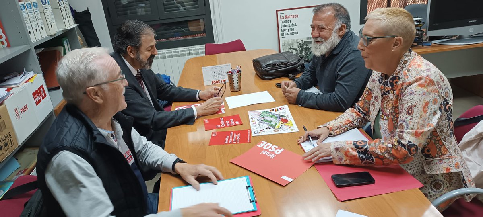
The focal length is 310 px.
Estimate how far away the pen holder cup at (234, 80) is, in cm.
225.3
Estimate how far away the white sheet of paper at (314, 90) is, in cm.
226.8
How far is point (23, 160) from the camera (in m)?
2.26
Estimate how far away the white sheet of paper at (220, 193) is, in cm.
117.5
